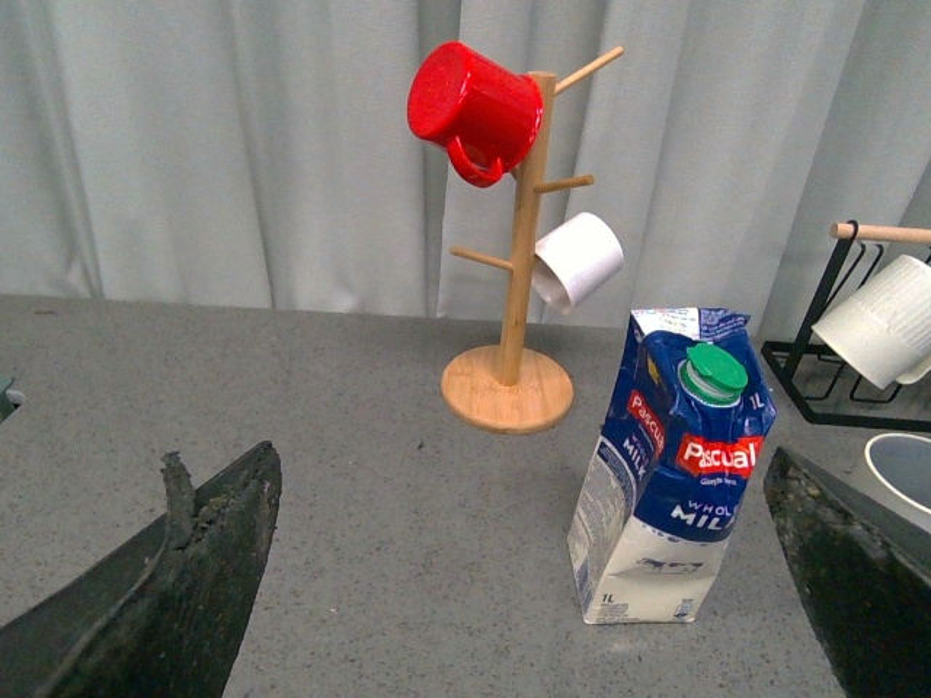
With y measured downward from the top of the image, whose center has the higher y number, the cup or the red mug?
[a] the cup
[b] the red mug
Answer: [a] the cup
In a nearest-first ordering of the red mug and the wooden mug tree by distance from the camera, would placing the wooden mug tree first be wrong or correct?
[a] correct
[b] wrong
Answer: [b] wrong
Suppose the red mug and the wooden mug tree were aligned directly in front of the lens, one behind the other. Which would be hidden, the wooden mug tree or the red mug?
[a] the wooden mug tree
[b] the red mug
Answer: [a] the wooden mug tree
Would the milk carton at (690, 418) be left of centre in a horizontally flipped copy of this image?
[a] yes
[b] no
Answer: [a] yes
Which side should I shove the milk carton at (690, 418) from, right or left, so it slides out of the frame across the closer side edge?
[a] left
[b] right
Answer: [a] left
